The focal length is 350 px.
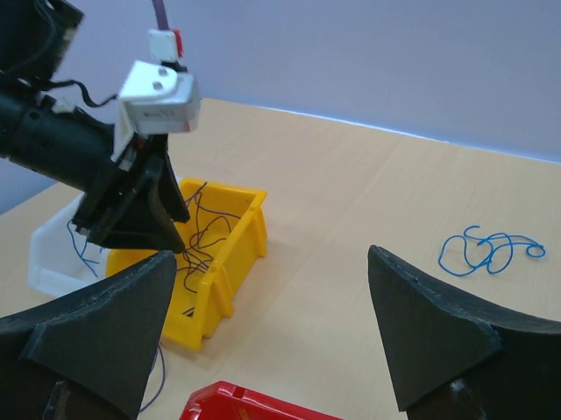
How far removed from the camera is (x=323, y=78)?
644 mm

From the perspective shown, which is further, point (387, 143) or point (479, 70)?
point (387, 143)

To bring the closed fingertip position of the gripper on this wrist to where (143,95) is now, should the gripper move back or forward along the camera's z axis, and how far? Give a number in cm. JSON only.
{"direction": "forward", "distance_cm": 6.8}

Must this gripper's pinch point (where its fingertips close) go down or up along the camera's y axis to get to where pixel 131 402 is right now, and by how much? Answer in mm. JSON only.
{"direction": "down", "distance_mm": 40}

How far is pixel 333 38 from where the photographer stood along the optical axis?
23.11 inches

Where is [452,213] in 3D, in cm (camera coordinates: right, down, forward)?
(22.1, 0.1, 44.6)

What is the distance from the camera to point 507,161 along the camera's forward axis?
51.2 centimetres

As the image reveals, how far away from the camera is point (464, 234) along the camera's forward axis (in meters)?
0.415

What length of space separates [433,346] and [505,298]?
325 millimetres

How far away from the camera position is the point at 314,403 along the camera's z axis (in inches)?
11.56

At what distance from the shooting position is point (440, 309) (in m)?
0.082

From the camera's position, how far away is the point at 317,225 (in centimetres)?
46.0

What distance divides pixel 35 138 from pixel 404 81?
1.706 ft

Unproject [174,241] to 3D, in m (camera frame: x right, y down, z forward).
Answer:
(-0.092, 0.025, 0.297)

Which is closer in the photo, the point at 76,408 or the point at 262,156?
the point at 76,408

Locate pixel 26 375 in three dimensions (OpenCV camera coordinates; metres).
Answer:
(-0.048, 0.030, 0.064)

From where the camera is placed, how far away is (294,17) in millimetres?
604

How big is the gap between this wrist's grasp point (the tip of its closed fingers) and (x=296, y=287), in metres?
0.249

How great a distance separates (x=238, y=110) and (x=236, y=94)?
0.055m

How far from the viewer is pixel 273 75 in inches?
27.81

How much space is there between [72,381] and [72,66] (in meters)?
0.733

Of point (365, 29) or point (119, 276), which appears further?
point (365, 29)

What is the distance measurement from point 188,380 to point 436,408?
0.290 metres

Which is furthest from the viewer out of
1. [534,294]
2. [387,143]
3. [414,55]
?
[387,143]

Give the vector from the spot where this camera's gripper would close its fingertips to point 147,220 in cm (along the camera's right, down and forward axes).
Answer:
(-10.2, -1.3, 12.7)

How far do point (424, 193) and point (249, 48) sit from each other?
460 millimetres

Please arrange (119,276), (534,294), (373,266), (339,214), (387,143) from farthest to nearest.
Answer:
(387,143) → (339,214) → (534,294) → (373,266) → (119,276)
